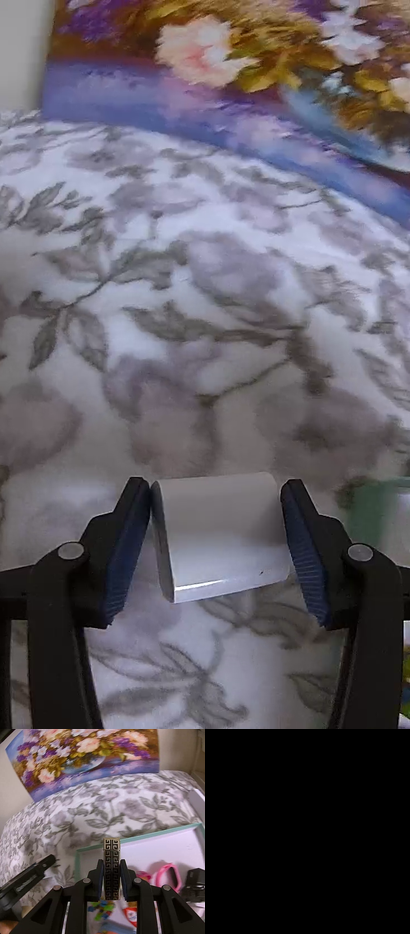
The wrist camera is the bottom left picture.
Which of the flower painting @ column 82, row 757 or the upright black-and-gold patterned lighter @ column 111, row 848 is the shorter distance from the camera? It looks like the upright black-and-gold patterned lighter is nearer.
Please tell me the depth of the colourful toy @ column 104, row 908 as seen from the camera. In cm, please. I'd estimate 11.1 cm.
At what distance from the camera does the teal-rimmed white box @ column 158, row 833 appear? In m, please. About 0.160 m from the camera.
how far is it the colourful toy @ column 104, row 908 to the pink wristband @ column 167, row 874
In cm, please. About 13.0 cm.
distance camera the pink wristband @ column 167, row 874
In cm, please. It's about 13.9 cm away.
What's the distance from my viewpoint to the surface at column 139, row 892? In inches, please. 2.3 in from the camera.
